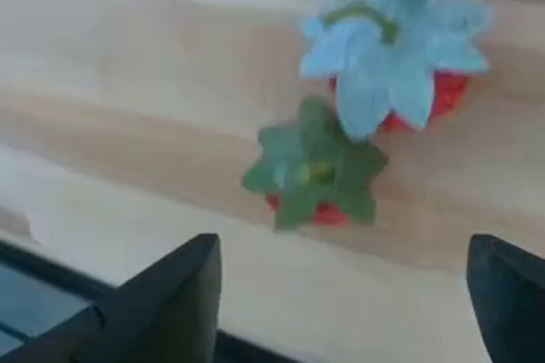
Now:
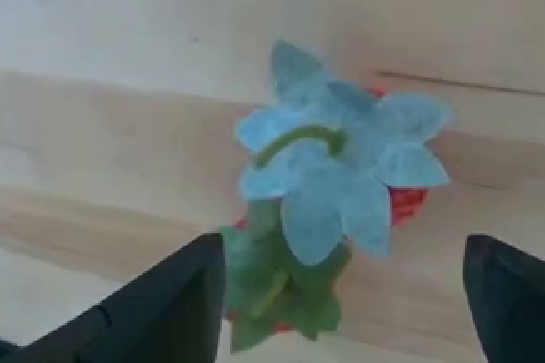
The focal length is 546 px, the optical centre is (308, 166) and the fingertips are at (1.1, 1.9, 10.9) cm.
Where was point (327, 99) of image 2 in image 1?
out of view
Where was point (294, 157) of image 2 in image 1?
[352, 36]
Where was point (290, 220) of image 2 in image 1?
[344, 95]
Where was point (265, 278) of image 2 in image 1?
[312, 159]
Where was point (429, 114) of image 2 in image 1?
[474, 12]
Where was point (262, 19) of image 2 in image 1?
out of view
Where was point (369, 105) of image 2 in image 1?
[422, 1]
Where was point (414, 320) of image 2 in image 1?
[440, 234]
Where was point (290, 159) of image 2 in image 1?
[349, 37]
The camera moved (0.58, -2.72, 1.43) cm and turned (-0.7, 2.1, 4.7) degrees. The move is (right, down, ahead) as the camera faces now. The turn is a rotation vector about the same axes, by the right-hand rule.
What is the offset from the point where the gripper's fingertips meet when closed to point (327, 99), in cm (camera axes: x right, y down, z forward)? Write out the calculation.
Same point in image 1: out of view, so can't triangulate
Depth ≈ 10.7 cm
Right of the camera = (x - centre x) × depth / focal length = (327 - 308) × 10.7 / 546 = 0.4 cm
Down from the camera = (y - centre y) × depth / focal length = (99 - 166) × 10.7 / 546 = -1.3 cm
From the fingertips = (right, down, depth) - fingertips = (0.4, -1.3, 10.7) - (1.1, 1.9, 10.9) = (-0.7, -3.2, -0.2) cm
Between the fingers? no
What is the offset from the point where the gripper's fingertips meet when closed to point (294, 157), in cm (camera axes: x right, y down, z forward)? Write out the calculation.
Same point in image 1: (352, 36)
Lens distortion: small
Without the rotation = (352, 36) rotated by (0.7, -2.1, -4.7) degrees = (321, 27)
Parallax in y = 27 - 157 = -130 px
Pixels from centre = 27 - 166 = -139 px
Depth = (focal length × move down - pixels from centre × move ahead) / parallax = (546 × (-2.72) - (-139) × 1.43) / (-130) = (-1485.12 - (-198.77)) / (-130) = -1286.35 / (-130) = 9.9 cm
Right of the camera = (x - centre x) × depth / focal length = (294 - 308) × 9.9 / 546 = -0.3 cm
Down from the camera = (y - centre y) × depth / focal length = (157 - 166) × 9.9 / 546 = -0.2 cm
From the fingertips = (right, down, depth) - fingertips = (-0.3, -0.2, 9.9) - (1.1, 1.9, 10.9) = (-1.4, -2.1, -1.0) cm
Between the fingers? no
